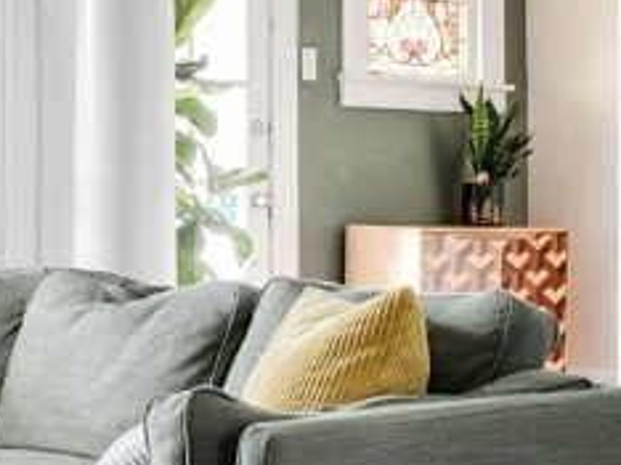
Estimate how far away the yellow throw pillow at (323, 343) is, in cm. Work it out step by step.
Endpoints: (246, 381), (429, 376)
True span ≈ 29.8 cm
Span in the image = √((429 - 246)² + (381 - 376)²) = 183 px
Focal length ≈ 1970 px
Depth = focal length · true span / span in the image = 1970 · 29.8 / 183 = 320.8 cm
